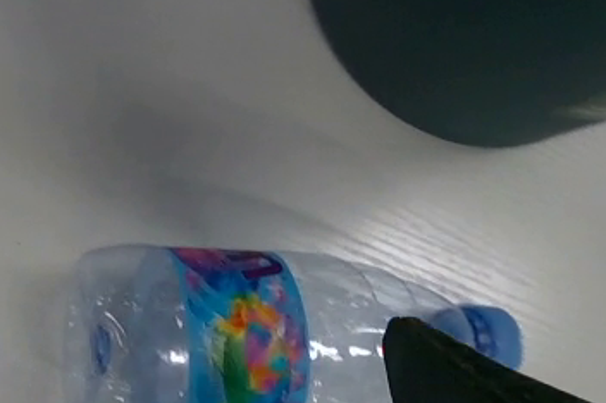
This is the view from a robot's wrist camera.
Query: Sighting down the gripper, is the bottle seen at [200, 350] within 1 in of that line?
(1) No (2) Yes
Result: 1
